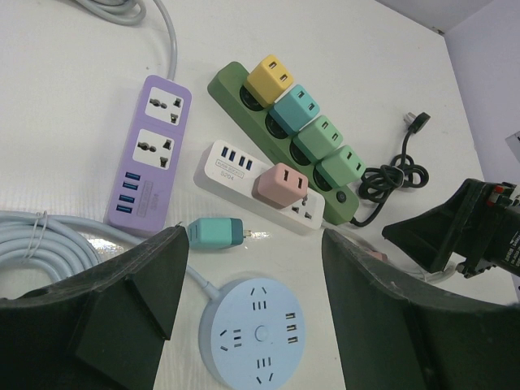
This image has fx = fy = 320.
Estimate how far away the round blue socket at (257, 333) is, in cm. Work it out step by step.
Real size ≈ 11.1 cm
Endpoints: (198, 333), (305, 333)
Size in pixels = 305 - 198 = 107 px
Distance = focal length × real size / size in pixels = 320 × 11.1 / 107 = 33.2 cm
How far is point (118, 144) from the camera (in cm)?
31.3
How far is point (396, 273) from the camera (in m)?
0.090
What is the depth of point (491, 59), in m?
0.736
